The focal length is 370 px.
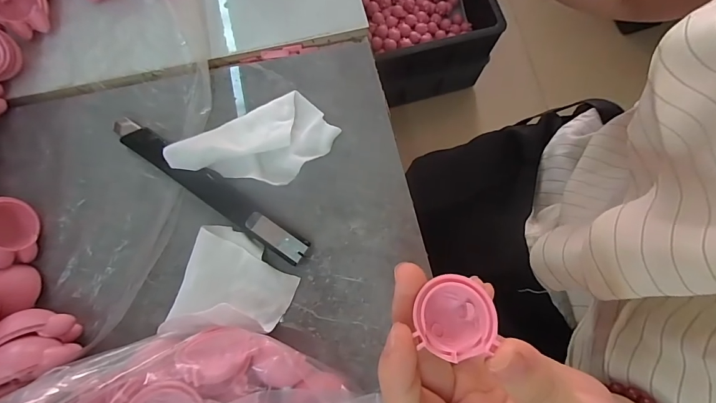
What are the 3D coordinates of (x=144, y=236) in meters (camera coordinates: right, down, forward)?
(-0.117, 0.019, 0.203)

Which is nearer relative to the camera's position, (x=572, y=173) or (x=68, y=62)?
(x=68, y=62)

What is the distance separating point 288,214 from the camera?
0.21 meters

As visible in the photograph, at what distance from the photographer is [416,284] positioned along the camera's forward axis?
0.14 m

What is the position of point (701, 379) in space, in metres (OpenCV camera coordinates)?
(0.174, 0.090, 0.188)

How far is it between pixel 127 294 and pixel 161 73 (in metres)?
0.13

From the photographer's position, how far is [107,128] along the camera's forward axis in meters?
0.22

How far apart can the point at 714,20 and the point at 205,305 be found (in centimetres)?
27.7

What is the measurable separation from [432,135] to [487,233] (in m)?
0.69

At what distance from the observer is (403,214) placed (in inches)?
8.30

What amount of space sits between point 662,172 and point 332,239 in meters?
0.20

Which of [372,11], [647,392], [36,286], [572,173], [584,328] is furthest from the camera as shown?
[372,11]

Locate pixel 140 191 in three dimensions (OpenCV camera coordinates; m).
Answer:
(-0.122, -0.005, 0.209)

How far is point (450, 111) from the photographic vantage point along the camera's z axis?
42.20 inches

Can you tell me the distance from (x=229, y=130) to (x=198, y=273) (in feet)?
0.26

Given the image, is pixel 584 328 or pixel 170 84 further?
pixel 584 328

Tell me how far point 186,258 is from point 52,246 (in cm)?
7.3

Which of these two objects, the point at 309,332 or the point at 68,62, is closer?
the point at 309,332

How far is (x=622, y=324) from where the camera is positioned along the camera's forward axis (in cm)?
23.6

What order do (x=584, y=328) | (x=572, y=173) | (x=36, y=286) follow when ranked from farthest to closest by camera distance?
(x=572, y=173), (x=584, y=328), (x=36, y=286)

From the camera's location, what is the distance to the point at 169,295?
0.641ft

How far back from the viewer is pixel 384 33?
3.006ft

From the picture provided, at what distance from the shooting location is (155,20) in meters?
0.23
